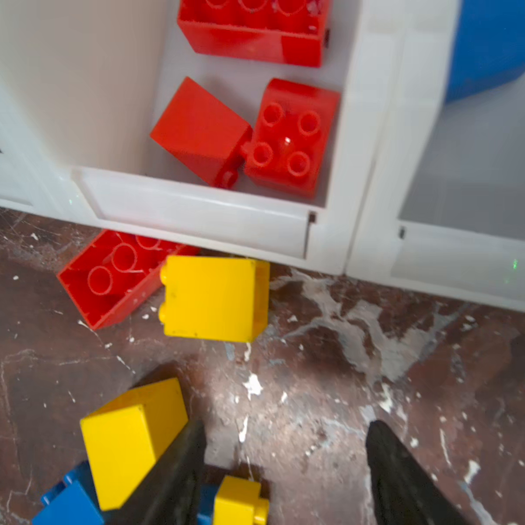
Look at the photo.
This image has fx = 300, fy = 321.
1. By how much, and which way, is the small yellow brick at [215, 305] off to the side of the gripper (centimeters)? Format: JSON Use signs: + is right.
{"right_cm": -2.9}
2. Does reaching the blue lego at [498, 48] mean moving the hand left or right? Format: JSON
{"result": "right"}
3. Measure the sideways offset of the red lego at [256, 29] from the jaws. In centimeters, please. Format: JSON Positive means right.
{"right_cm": -1.3}
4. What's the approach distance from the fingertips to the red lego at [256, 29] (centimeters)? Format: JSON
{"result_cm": 9.0}
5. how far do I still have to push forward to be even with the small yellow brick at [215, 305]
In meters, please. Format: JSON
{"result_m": 0.039}
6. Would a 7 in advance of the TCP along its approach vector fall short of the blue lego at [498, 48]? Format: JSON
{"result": false}
